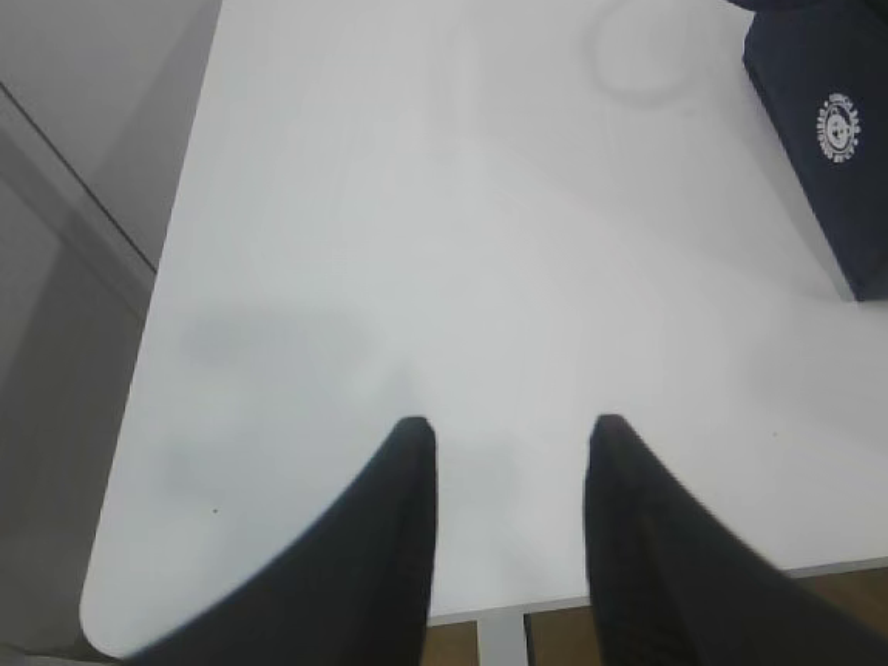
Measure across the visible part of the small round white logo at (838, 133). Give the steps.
Actual span ~ 3.5 cm
Edge pixels: (838, 93), (838, 163)
Span in pixels = 163 - 93 = 70 px
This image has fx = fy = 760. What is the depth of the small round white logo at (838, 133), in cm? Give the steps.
Distance from the camera = focal length * actual span / span in pixels = 760 * 3.5 / 70 = 38.0 cm
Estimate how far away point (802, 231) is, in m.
0.426
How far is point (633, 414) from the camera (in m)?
0.375
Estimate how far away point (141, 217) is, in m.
0.850
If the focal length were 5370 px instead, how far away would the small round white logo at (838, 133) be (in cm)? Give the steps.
Distance from the camera = focal length * actual span / span in pixels = 5370 * 3.5 / 70 = 268.5 cm
